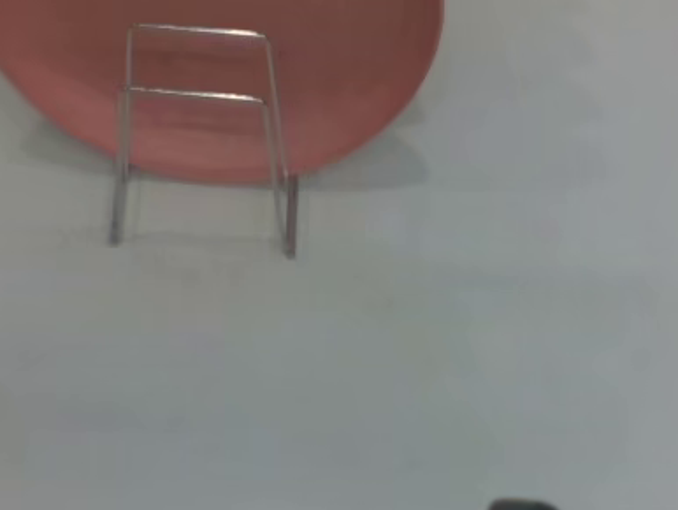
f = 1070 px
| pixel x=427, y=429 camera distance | 468 millimeters |
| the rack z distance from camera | 515 millimeters |
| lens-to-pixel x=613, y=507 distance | 455 millimeters |
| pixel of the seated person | not in the image |
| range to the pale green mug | pale green mug not visible |
